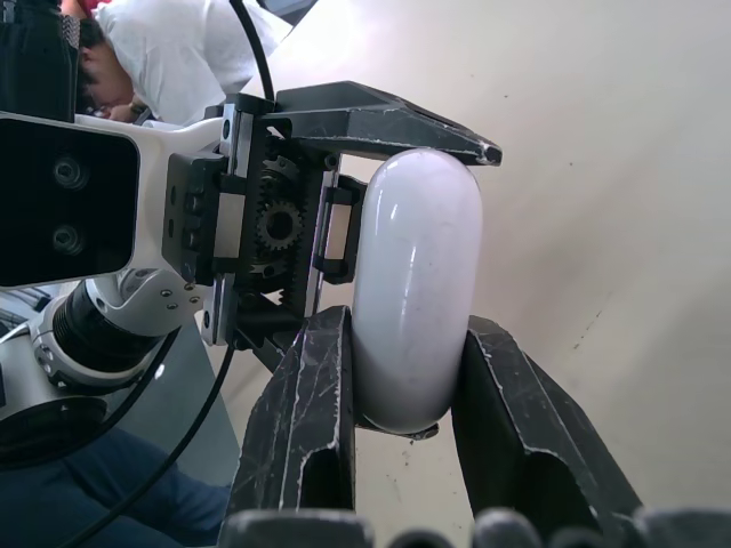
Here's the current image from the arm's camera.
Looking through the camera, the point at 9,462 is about 25.3 cm away.
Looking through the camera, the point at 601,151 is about 22.2 cm away.
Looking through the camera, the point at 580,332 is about 18.2 cm away.
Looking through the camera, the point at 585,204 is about 21.2 cm away.
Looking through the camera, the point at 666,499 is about 14.0 cm away.
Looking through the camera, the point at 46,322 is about 26.1 cm away.
